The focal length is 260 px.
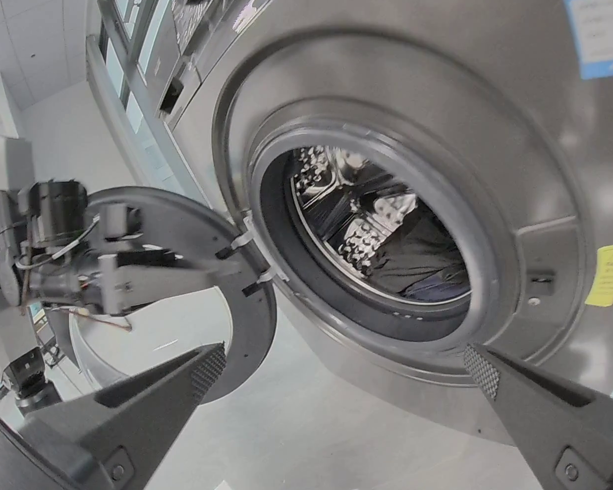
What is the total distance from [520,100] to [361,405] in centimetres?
69.1

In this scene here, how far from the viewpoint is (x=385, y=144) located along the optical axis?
164 millimetres

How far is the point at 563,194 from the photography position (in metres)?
0.098

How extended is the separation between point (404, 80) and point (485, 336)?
240 mm

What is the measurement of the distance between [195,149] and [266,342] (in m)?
0.361

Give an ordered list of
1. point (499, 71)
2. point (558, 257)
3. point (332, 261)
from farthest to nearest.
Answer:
point (332, 261) > point (558, 257) > point (499, 71)

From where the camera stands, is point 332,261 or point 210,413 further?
point 210,413

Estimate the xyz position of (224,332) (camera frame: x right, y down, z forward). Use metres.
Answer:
(-0.150, 0.161, 0.460)

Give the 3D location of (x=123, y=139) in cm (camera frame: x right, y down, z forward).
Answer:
(-230.5, -123.0, 269.8)

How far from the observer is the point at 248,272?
424 mm

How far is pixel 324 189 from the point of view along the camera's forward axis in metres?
0.636

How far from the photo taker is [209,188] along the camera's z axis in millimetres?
432

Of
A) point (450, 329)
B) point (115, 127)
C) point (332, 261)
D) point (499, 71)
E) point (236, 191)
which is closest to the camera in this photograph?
point (499, 71)

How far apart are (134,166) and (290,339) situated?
3.209 m

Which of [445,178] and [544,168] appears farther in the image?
[445,178]

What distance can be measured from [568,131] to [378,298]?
37.2 centimetres

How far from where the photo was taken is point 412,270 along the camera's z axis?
41.8cm

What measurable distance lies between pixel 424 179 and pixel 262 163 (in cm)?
18.0

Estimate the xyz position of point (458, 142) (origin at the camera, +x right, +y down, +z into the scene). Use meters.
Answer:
(0.091, -0.061, 0.131)

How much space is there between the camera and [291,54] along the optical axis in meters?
0.162

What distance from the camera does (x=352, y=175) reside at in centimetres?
60.4

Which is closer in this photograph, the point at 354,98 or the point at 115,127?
the point at 354,98

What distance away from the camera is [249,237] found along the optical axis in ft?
1.380
